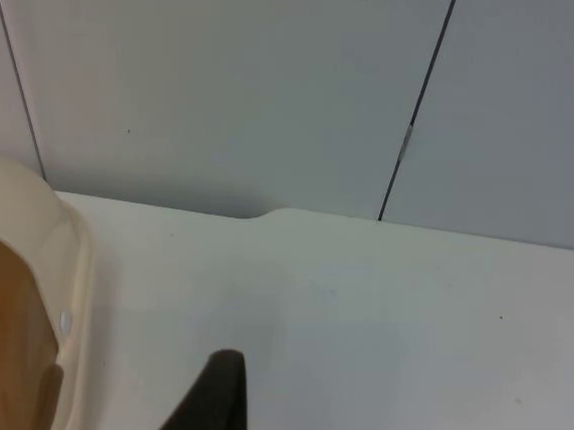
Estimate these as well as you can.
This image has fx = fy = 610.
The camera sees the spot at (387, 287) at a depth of 65.3cm.
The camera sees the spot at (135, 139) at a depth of 66.0cm.
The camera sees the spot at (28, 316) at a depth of 37.0cm.
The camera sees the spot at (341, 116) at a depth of 60.7cm.
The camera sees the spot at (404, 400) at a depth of 56.4cm.
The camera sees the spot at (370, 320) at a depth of 62.1cm.
